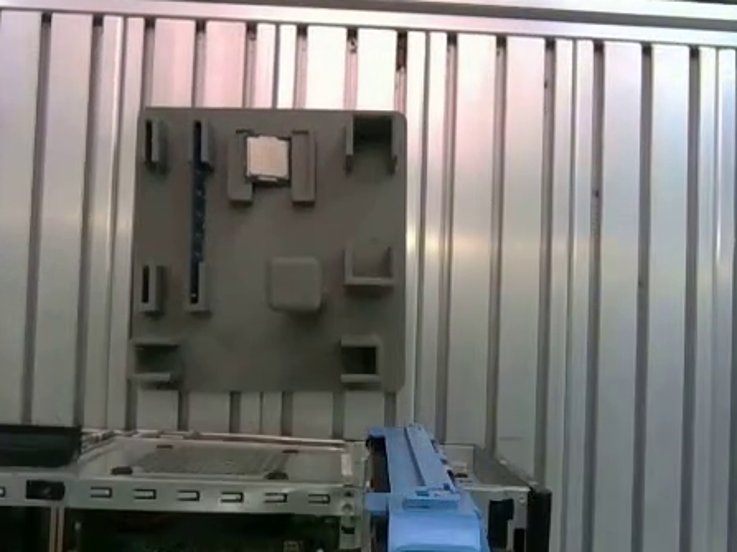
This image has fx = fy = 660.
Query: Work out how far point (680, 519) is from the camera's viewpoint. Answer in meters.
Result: Point (680, 519) sits about 0.502m away.
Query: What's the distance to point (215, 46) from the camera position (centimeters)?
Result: Estimated at 53.2cm.
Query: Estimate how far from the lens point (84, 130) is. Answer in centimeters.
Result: Approximately 52.1cm.
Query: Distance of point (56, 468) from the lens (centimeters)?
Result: 33.8cm or so.
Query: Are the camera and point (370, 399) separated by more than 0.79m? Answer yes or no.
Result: No
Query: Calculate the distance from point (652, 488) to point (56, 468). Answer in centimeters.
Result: My estimate is 43.0cm.
